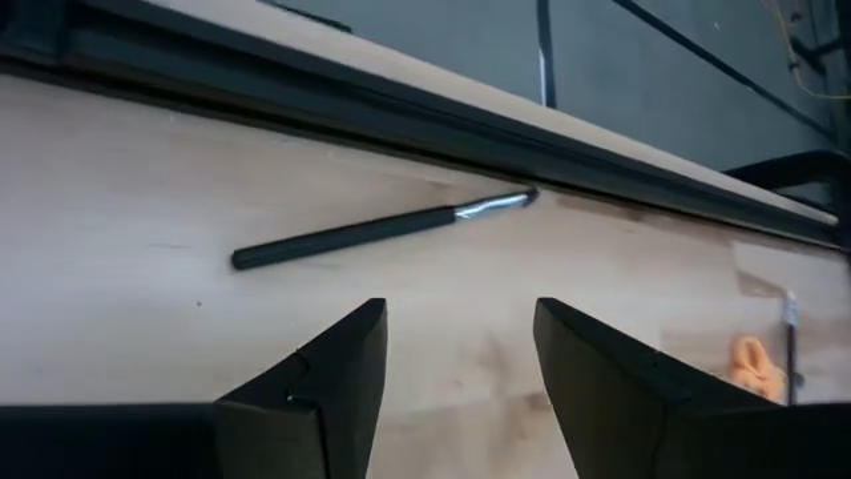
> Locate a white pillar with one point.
no white pillar in this image
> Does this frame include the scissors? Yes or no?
no
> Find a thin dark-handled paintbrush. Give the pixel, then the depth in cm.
[379, 230], 15.2 cm
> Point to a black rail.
[399, 100]
